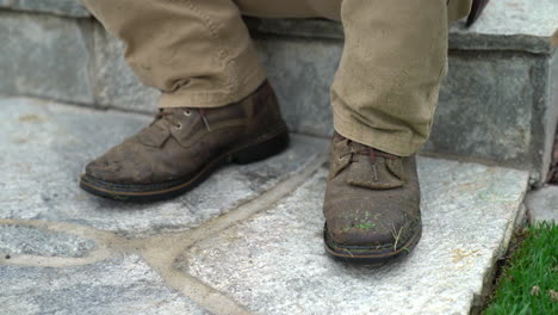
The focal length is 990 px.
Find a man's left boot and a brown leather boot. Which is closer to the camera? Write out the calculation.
Man's left boot: pixel (371, 204), depth ~ 122.6 cm
Brown leather boot: pixel (187, 149), depth ~ 140.3 cm
Depths: 122.6 < 140.3
Closer: man's left boot
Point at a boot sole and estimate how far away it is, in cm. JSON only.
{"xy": [192, 181], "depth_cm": 141.1}
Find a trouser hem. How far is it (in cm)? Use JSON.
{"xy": [374, 137], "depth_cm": 126.4}
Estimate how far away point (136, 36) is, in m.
1.401
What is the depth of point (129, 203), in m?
1.383
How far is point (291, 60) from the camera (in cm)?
157.1
